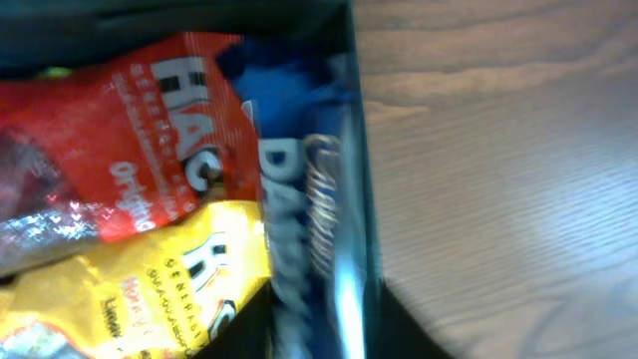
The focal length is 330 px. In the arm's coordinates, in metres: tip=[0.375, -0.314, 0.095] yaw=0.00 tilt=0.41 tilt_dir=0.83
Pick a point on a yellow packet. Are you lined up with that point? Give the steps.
Yellow packet: at (138, 299)
Spot straight below the gripper: (271, 210)
Offset right in the picture ≈ -0.058 m
Offset up in the picture ≈ -0.015 m
Picture right, in the arm's axes = (cos(yaw), sin(yaw)) = (cos(0.00), sin(0.00)) = (1.000, 0.000)
Picture up, in the arm's axes = (-sin(yaw), cos(yaw)) = (0.000, 1.000)
Move = offset right × picture right + offset up × picture up = -0.058 × (1.000, 0.000) + (-0.015) × (0.000, 1.000) = (-0.058, -0.015) m
Target = tip + move = (0.375, -0.314) + (-0.058, -0.015) = (0.317, -0.329) m
Length of the move = √((-0.058)² + (-0.015)²) = 0.060 m
Lined up (within 0.02 m)? 0.060 ≥ 0.02, so no
